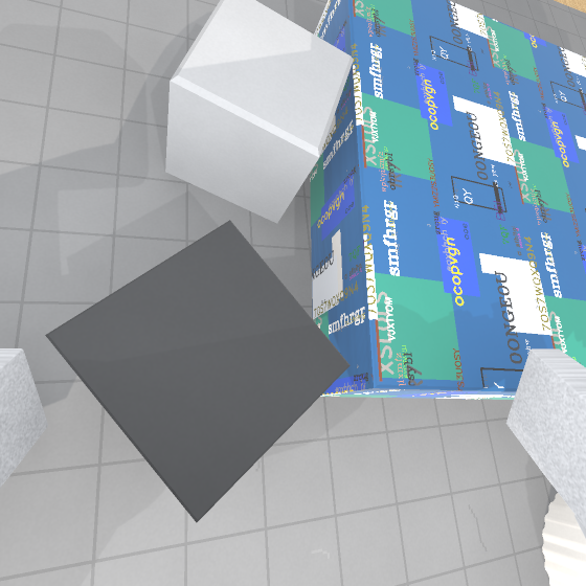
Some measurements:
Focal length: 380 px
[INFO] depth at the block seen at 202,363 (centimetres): 6.9
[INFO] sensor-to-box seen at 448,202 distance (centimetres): 10.8
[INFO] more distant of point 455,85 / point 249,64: point 455,85
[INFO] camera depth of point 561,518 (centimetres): 12.5
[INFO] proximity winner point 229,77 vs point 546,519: point 229,77
